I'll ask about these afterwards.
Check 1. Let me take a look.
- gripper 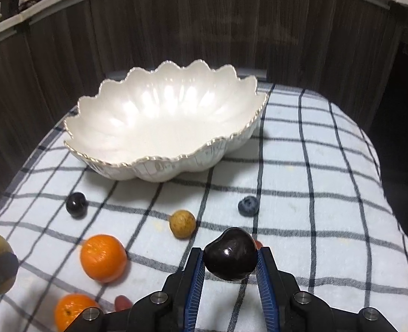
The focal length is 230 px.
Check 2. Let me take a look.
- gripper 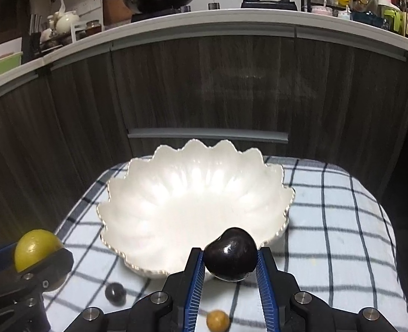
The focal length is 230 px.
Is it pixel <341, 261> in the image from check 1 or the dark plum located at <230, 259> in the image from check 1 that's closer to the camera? the dark plum located at <230, 259> in the image from check 1
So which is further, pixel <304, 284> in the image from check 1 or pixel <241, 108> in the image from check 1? pixel <241, 108> in the image from check 1
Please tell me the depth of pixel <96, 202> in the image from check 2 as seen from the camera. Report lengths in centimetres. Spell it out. forty-two centimetres
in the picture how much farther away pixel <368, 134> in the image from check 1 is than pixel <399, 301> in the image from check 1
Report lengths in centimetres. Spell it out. fifty-five centimetres
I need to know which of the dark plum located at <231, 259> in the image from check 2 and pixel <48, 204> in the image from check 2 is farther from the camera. pixel <48, 204> in the image from check 2
